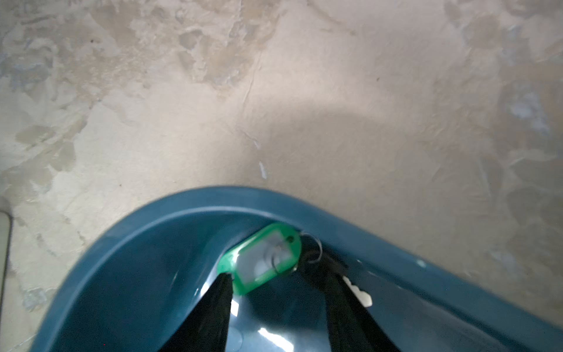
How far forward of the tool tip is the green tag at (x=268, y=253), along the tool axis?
I'd say 12 mm.

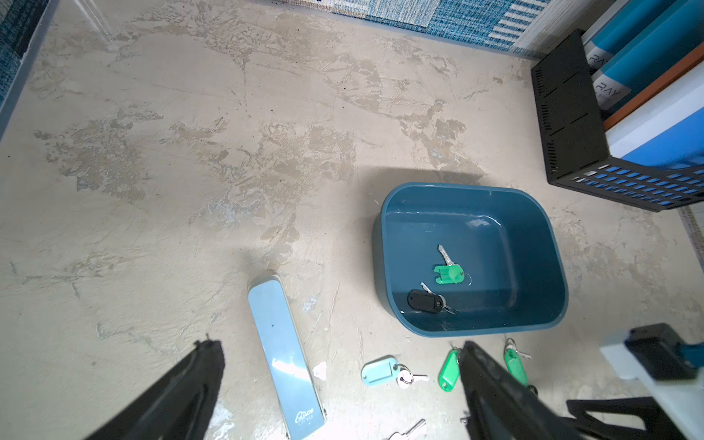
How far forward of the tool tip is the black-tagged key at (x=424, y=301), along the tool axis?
I'd say 179 mm.

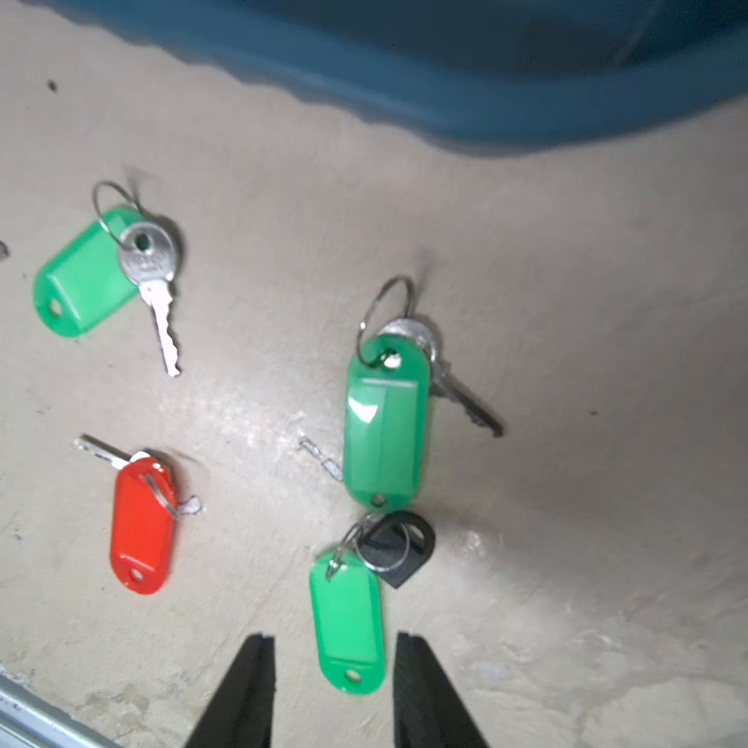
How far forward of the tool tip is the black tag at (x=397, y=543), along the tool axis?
I'd say 42 mm.

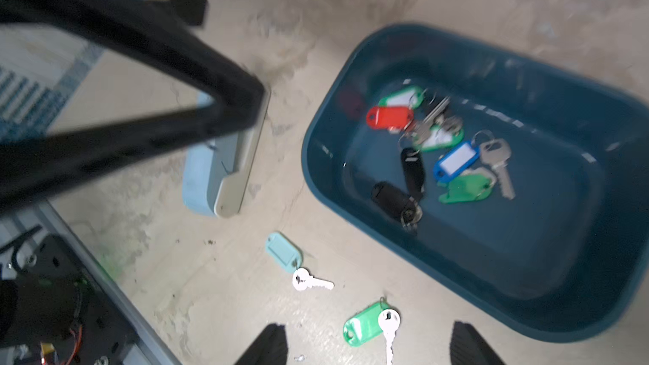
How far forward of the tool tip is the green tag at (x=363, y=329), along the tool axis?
I'd say 112 mm.

